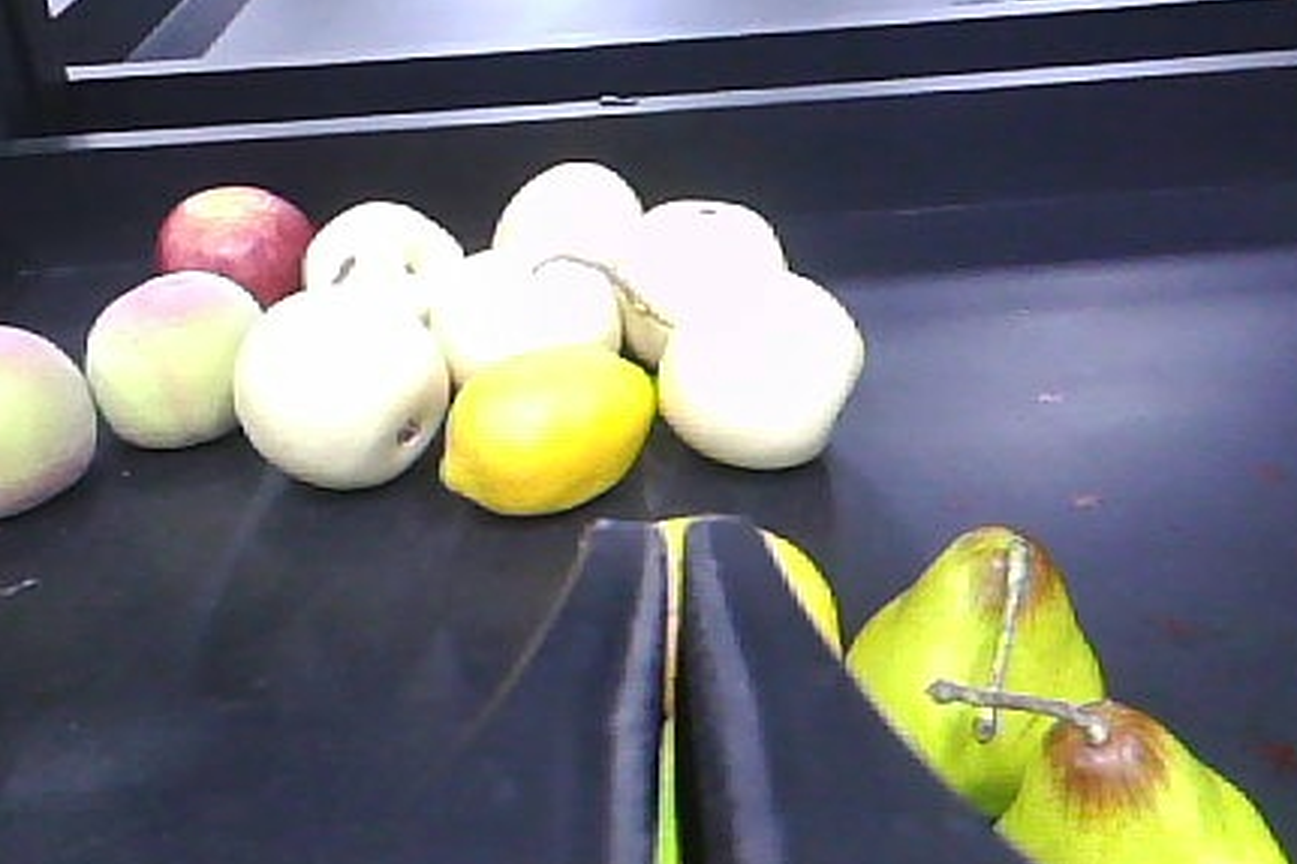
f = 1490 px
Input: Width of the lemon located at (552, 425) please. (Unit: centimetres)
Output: 8.1 centimeters
